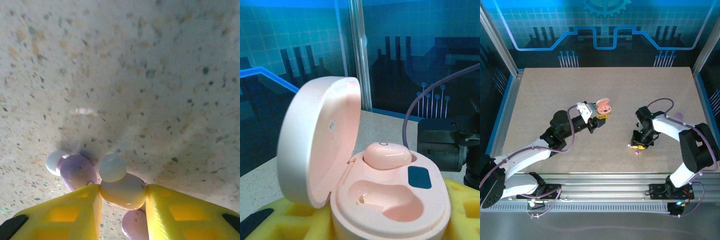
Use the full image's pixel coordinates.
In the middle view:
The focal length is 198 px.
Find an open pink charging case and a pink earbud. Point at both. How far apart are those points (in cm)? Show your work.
Open pink charging case: pixel (393, 199), depth ≈ 7.1 cm
Pink earbud: pixel (386, 155), depth ≈ 8.7 cm
Offset in the image plane ≈ 1.3 cm
Depth offset = 8.7 - 7.1 = 1.6 cm
Distance = √(offset in the image plane² + depth offset²) = √(1.3² + 1.6²) = 2.1 cm
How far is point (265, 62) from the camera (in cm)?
52.9
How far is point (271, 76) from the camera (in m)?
0.549
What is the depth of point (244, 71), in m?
0.491
